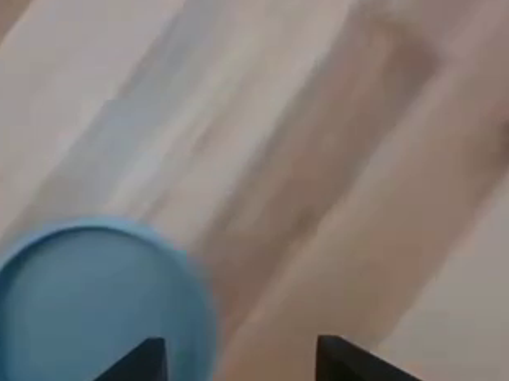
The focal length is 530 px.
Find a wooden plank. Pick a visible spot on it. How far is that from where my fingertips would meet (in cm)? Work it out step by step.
Where the fingertips would meet: pixel (241, 361), depth ≈ 11.0 cm
Wooden plank: pixel (344, 290), depth ≈ 19.1 cm
Forward = object depth − fingertip depth = 19.1 − 11.0 = 8.1 cm
Right of the fingertips ≈ 4.5 cm
Down from the fingertips ≈ -1.1 cm
Distance = √(forward² + right² + down²) = √(8.1² + 4.5² + (-1.1)²) = 9.3 cm
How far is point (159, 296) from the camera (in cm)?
19.2
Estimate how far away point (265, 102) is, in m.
0.189
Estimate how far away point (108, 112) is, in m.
0.190
